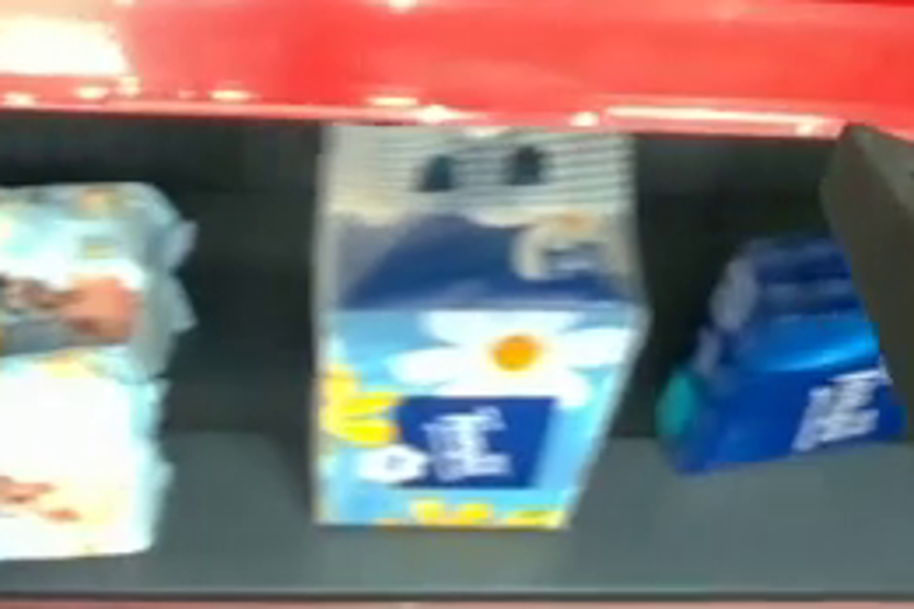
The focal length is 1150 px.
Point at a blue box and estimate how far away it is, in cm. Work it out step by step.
Location: (478, 306)
Edges: (320, 327), (642, 327)
Span in pixels = 642 - 320 = 322 px
Physical span ≈ 14.2 cm
Distance = focal length · physical span / span in pixels = 1150 · 14.2 / 322 = 50.7 cm
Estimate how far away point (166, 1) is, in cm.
28.8
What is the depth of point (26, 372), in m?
0.573
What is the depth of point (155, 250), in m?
0.642
